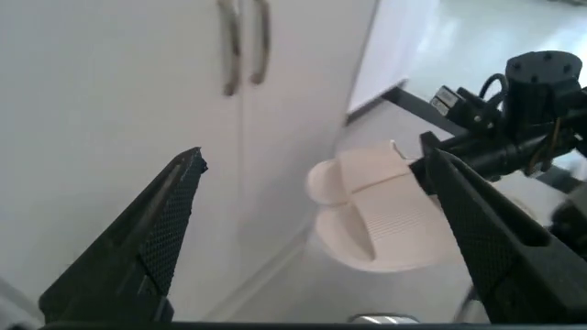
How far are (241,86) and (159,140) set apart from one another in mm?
122

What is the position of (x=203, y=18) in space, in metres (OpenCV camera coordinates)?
(-0.088, -0.148, 0.293)

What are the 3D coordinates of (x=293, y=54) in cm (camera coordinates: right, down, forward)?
(0.1, -16.0, 42.0)

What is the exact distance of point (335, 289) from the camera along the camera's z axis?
0.866 meters

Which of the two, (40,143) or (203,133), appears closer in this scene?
(40,143)

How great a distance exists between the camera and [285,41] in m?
0.395

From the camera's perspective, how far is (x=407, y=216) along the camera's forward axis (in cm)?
34.0

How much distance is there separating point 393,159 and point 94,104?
325 millimetres

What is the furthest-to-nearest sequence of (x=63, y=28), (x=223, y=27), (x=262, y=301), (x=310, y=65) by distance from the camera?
(x=262, y=301) → (x=310, y=65) → (x=223, y=27) → (x=63, y=28)

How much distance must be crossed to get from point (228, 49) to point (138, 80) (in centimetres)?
10.9

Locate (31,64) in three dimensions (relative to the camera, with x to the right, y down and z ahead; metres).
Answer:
(-0.185, -0.074, 0.210)

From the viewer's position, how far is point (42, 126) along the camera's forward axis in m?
0.234

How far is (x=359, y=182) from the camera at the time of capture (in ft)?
1.205

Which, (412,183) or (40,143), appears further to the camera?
(412,183)

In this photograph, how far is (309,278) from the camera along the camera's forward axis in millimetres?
878

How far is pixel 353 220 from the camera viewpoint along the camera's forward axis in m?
0.378

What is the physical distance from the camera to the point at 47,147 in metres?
0.243

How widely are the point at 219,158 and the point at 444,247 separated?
30.1 cm

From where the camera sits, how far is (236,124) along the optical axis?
16.14 inches

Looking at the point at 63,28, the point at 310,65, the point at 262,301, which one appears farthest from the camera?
the point at 262,301

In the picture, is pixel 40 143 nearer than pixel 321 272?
Yes

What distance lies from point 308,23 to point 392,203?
0.263 meters

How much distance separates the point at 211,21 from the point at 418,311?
2.966ft
